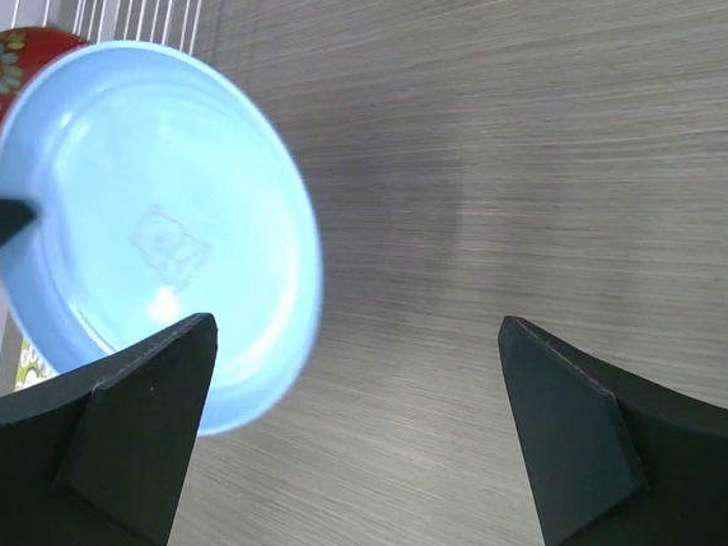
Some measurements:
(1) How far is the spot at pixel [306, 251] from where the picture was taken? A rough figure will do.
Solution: Around 218 mm
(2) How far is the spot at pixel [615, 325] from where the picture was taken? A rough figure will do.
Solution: Around 262 mm
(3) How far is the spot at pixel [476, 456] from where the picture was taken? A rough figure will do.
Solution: Around 298 mm
